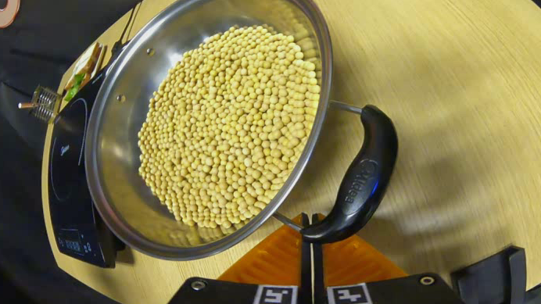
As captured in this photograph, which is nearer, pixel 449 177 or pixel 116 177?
pixel 449 177

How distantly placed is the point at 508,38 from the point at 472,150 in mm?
120

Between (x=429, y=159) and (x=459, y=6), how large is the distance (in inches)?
6.39

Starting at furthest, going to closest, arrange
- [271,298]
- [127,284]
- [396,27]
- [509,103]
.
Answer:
[127,284], [396,27], [509,103], [271,298]

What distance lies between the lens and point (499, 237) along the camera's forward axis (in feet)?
0.35

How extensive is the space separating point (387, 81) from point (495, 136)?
0.300 ft

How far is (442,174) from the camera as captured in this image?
0.14 metres

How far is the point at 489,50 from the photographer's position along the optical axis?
13.0 centimetres

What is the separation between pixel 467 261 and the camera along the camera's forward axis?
0.11m

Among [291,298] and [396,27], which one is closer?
[291,298]

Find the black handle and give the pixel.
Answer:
(360, 179)

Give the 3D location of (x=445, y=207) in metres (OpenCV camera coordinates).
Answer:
(0.107, 0.042, 0.130)

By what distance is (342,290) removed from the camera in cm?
6.7

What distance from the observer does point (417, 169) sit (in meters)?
0.14

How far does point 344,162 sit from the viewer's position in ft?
0.55

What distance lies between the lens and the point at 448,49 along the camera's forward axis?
0.15 metres

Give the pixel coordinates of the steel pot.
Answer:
(209, 112)

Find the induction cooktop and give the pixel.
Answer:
[69,191]

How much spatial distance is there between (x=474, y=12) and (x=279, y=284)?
261 mm

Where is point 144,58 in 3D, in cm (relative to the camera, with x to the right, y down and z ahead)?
(-13.8, -10.9, 23.5)
